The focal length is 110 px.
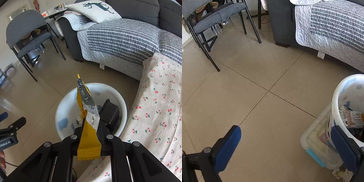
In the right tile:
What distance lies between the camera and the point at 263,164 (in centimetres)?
40.5

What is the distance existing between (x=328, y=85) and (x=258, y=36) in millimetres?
712

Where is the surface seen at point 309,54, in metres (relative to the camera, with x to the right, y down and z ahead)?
(0.252, -0.258, 0.723)

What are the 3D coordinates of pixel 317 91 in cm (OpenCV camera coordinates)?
(23.4, 0.0, 55.2)

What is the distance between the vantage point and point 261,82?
0.66 m

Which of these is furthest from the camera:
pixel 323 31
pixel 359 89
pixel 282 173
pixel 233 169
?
pixel 323 31

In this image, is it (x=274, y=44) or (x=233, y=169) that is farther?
(x=274, y=44)

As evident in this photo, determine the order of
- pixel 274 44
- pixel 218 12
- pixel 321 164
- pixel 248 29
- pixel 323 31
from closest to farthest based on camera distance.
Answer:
1. pixel 321 164
2. pixel 323 31
3. pixel 218 12
4. pixel 274 44
5. pixel 248 29

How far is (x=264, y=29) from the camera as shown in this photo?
111.1cm

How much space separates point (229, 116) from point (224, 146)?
0.55m

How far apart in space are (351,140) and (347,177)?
295 mm

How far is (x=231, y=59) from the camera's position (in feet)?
2.90

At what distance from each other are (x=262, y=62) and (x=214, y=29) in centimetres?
175.0

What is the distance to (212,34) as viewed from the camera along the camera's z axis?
60.57 inches

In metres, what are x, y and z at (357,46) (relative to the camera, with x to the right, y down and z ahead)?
(0.401, -0.224, 0.384)

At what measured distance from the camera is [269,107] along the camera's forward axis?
556 mm

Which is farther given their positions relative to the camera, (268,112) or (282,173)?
(268,112)

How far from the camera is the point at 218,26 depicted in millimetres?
1722

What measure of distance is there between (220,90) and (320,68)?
2.223 ft

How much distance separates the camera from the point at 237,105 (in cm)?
60.1

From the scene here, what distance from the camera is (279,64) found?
71.7 centimetres

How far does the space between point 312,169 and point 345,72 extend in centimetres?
58.8

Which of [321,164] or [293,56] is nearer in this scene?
[321,164]
